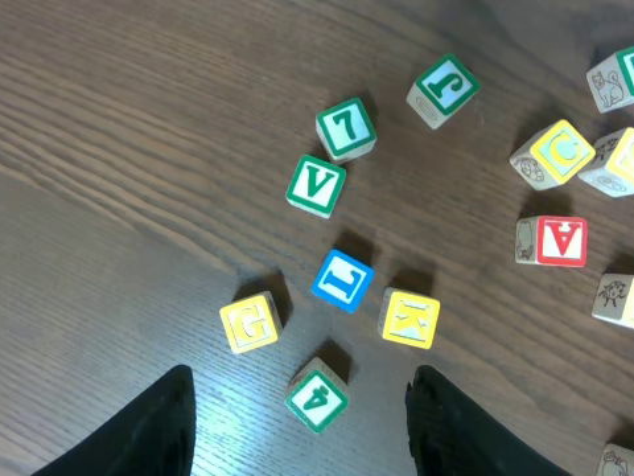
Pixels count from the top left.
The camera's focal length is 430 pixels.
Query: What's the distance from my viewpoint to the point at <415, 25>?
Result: Estimated at 299 millimeters.
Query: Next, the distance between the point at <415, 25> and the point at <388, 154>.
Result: I get 92 millimeters.
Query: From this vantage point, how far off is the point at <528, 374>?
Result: Looks like 290 millimeters.
